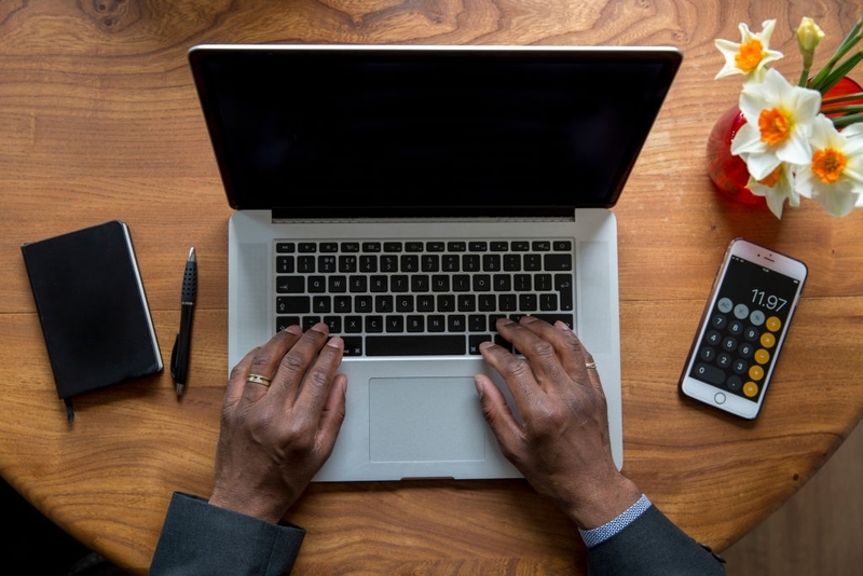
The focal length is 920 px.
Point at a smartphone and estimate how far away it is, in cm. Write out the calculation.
Position in the image: (742, 329)
Endpoints: (716, 407), (768, 249)
Span in pixels = sqrt((768 - 716)**2 + (407 - 249)**2) = 166 px
Physical span ~ 14.7 cm
Depth = focal length * physical span / span in pixels = 920 * 14.7 / 166 = 81.5 cm
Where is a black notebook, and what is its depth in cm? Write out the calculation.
Position in the image: (92, 309)
Endpoints: (77, 231), (109, 384)
Span in pixels = sqrt((109 - 77)**2 + (384 - 231)**2) = 156 px
Physical span ~ 13.7 cm
Depth = focal length * physical span / span in pixels = 920 * 13.7 / 156 = 80.8 cm
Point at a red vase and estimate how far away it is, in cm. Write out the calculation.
Position in the image: (727, 163)
Endpoints: (721, 115), (737, 201)
Span in pixels = sqrt((737 - 721)**2 + (201 - 115)**2) = 87 px
Physical span ~ 7.5 cm
Depth = focal length * physical span / span in pixels = 920 * 7.5 / 87 = 79.3 cm
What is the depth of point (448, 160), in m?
0.75
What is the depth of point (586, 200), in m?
0.79
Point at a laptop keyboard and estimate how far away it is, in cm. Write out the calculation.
Position in the image: (422, 290)
Endpoints: (275, 297), (573, 286)
Span in pixels = sqrt((573 - 275)**2 + (297 - 286)**2) = 298 px
Physical span ~ 26.0 cm
Depth = focal length * physical span / span in pixels = 920 * 26.0 / 298 = 80.3 cm
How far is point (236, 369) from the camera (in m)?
0.79
